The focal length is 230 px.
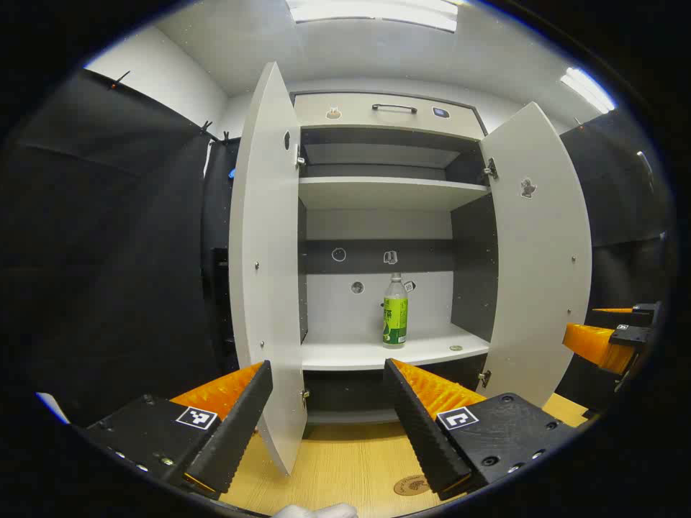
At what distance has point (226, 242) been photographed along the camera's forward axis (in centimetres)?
93.3

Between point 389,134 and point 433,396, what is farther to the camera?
point 389,134

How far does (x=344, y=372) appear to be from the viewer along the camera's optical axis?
677mm

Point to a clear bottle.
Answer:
[395,311]

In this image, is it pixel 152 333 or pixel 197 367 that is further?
pixel 197 367

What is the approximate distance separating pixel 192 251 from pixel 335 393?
0.813m

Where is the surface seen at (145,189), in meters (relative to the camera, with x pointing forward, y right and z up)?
(0.543, -0.699, 0.286)

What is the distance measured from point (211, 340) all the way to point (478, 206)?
1.170m

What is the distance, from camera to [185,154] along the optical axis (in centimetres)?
71.2

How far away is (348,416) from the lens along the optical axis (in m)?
0.450

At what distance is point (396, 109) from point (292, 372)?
676 mm

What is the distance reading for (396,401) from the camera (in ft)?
0.362

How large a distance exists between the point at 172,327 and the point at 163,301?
0.120 meters

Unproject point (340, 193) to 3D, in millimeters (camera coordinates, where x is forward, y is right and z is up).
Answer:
(538, -12, 180)

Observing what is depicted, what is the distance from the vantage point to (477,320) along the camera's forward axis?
53.9 cm

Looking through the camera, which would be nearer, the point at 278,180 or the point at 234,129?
the point at 278,180

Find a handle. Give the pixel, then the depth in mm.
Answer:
[394, 108], 442 mm

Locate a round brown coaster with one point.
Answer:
(412,485)

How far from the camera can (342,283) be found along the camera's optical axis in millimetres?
684

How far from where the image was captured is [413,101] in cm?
44.6

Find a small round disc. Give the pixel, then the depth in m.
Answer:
(455, 347), 0.484 m
